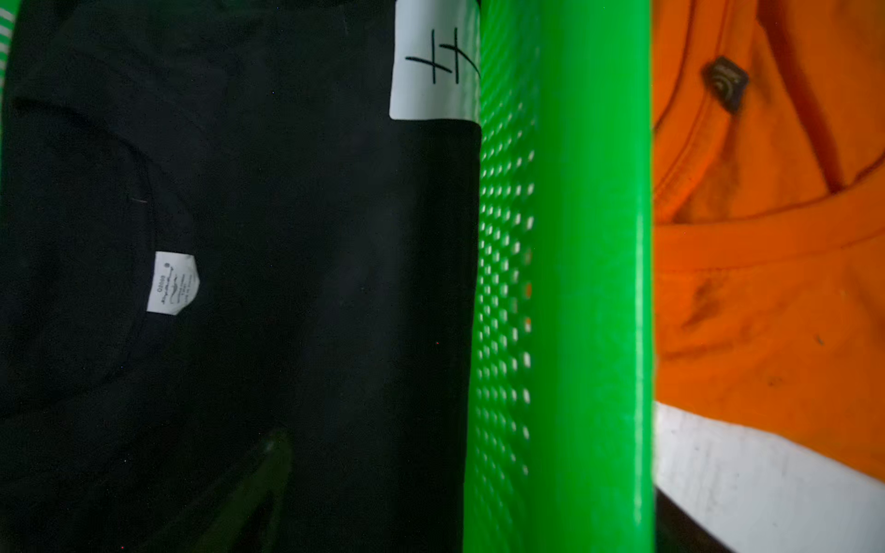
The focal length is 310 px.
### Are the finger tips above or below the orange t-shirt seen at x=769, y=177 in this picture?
The finger tips appear below the orange t-shirt seen at x=769, y=177 in the picture.

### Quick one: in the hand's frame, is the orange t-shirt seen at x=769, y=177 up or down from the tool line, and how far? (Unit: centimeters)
Move the gripper 6.4 cm up.

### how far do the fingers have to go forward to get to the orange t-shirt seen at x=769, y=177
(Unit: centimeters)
Around 6.0 cm forward.

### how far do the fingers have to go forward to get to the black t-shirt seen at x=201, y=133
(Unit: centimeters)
Around 10.8 cm forward.

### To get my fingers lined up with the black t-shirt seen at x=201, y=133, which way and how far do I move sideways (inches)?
Looks like 4.8 in to the left.

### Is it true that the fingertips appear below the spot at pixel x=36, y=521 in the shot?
No.

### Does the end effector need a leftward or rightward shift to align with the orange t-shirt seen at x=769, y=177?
That's right.

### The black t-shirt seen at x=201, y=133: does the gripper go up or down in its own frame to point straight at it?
Shift up.

